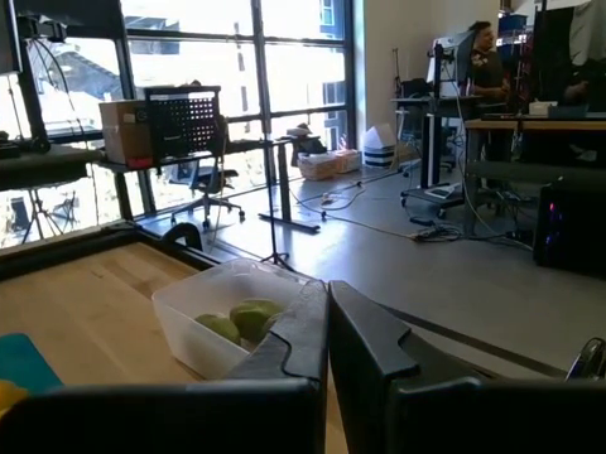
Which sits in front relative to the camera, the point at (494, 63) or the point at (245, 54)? The point at (494, 63)
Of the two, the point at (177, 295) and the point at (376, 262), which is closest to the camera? The point at (177, 295)
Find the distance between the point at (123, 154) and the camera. 2.3 m
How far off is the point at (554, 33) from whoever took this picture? 2.5 m
